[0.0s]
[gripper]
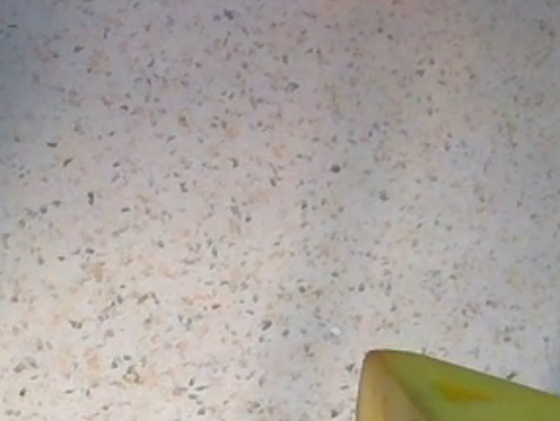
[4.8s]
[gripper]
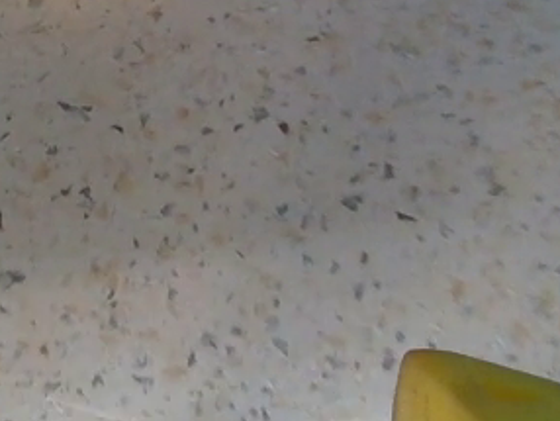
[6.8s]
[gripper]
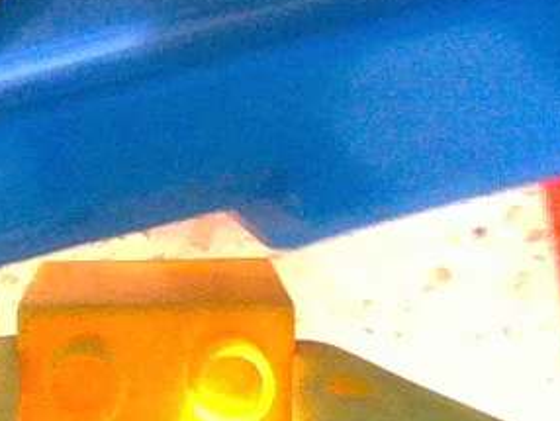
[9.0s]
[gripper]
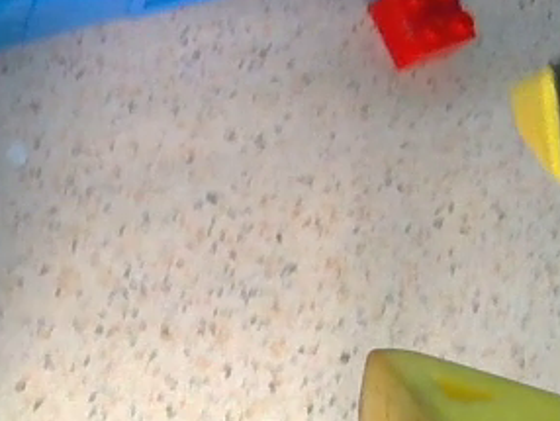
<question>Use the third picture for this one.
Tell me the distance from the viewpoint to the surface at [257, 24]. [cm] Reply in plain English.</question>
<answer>The z-distance from the camera to the surface at [257, 24] is 10.7 cm.</answer>
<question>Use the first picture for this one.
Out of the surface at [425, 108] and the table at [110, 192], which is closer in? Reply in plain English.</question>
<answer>In the depth comparison of the surface at [425, 108] and the table at [110, 192], the closer one is the table at [110, 192].</answer>
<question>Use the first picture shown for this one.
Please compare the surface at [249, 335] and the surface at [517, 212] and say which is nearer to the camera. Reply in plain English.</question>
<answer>Of the surface at [249, 335] and the surface at [517, 212], the shallower in depth is the surface at [249, 335].</answer>
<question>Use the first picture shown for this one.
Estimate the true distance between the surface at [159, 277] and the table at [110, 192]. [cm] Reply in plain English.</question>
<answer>The table at [110, 192] lies at a distance from the surface at [159, 277] of about 3.3 cm.</answer>
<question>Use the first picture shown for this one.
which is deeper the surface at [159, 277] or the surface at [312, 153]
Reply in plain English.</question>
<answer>Of the surface at [159, 277] and the surface at [312, 153], the one with the larger depth is the surface at [312, 153].</answer>
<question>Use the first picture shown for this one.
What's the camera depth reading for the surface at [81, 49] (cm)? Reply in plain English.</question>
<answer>In camera coordinates, the surface at [81, 49] has a depth of 26.0 cm.</answer>
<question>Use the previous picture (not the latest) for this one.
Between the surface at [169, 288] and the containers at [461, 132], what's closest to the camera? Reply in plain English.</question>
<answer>Weighing the surface at [169, 288] against the containers at [461, 132] for camera distance, the nearer is the containers at [461, 132].</answer>
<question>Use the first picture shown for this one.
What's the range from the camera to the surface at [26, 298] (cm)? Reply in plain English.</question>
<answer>The surface at [26, 298] lies at roughly 23.3 cm from the camera.</answer>
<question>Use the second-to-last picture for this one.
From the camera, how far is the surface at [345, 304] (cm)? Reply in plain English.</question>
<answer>Relative to the camera, the surface at [345, 304] sits at a depth of 12.2 cm.</answer>
